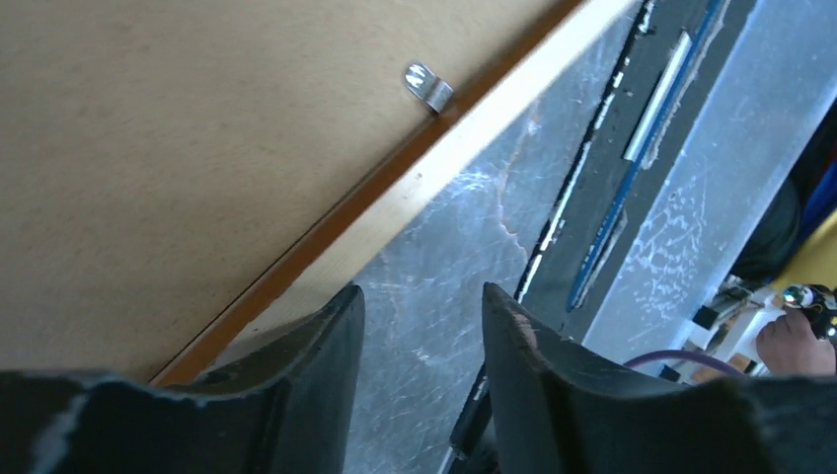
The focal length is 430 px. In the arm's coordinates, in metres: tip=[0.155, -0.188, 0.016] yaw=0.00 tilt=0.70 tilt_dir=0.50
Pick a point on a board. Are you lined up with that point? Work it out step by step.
Board: pixel (341, 244)
Where the gripper would land if lowered vertically: (396, 271)
Error right in the picture ≈ -0.023 m
Error up in the picture ≈ 0.024 m
Picture right, in the arm's axes = (cos(yaw), sin(yaw)) = (cos(0.00), sin(0.00)) = (1.000, 0.000)
Picture up, in the arm's axes = (-sin(yaw), cos(yaw)) = (0.000, 1.000)
Move = error right × picture right + error up × picture up = -0.023 × (1.000, 0.000) + 0.024 × (0.000, 1.000) = (-0.023, 0.024) m
Goal = tip + move = (0.155, -0.188) + (-0.023, 0.024) = (0.132, -0.164) m
Length of the move = √((-0.023)² + 0.024²) = 0.033 m
Lined up (within 0.02 m)? 0.033 ≥ 0.02, so no
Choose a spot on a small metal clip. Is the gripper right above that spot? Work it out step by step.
Small metal clip: pixel (431, 89)
Where the gripper would land if lowered vertically: (396, 271)
Error right in the picture ≈ 0.016 m
Error up in the picture ≈ 0.064 m
Picture right, in the arm's axes = (cos(yaw), sin(yaw)) = (cos(0.00), sin(0.00)) = (1.000, 0.000)
Picture up, in the arm's axes = (-sin(yaw), cos(yaw)) = (0.000, 1.000)
Move = error right × picture right + error up × picture up = 0.016 × (1.000, 0.000) + 0.064 × (0.000, 1.000) = (0.016, 0.064) m
Goal = tip + move = (0.155, -0.188) + (0.016, 0.064) = (0.171, -0.124) m
Length of the move = √(0.016² + 0.064²) = 0.066 m
Lined up (within 0.02 m)? 0.066 ≥ 0.02, so no
